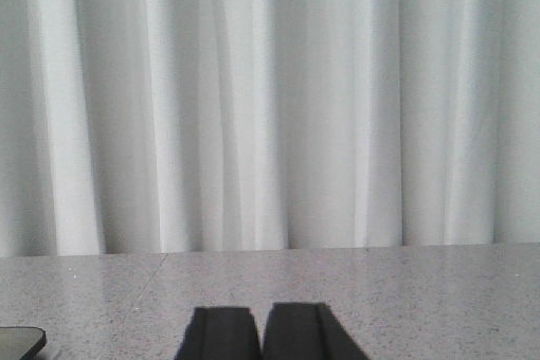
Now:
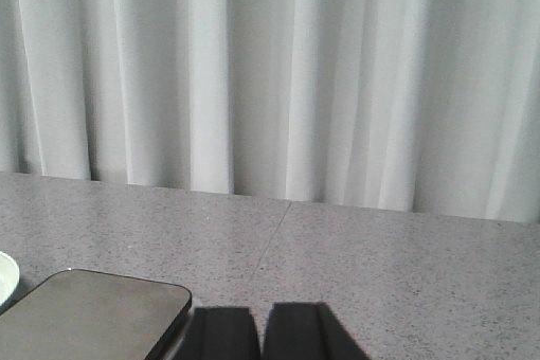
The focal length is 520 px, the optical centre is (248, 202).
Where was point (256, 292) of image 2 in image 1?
[127, 333]
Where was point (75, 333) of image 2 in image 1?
out of view
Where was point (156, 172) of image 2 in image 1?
[16, 242]
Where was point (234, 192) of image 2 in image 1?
[106, 252]
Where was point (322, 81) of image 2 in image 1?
[185, 129]
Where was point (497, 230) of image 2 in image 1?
[366, 254]
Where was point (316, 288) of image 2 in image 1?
hidden
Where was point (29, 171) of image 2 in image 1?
out of view
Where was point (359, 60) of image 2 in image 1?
[219, 109]
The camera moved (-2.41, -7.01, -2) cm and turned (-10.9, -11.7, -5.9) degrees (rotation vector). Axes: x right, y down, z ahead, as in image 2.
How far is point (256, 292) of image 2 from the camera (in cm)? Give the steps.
Match in image 1: (127, 333)
Lens distortion: small
Without the rotation = (127, 333) rotated by (10.9, 11.7, 5.9) degrees = (230, 222)
Disparity in y = 222 − 292 = -70 px
Pixels from centre = 222 − 202 = 20 px
Depth = (focal length × move down − pixels from centre × move ahead) ÷ disparity = (520 × (-7.01) − 20 × (-2)) ÷ (-70) = (-3645.2 − (-40)) ÷ (-70) = -3605.2 ÷ (-70) = 51.5 cm
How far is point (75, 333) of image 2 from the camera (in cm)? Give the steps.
Match in image 1: out of view, so can't triangulate
Depth ≈ 39.1 cm
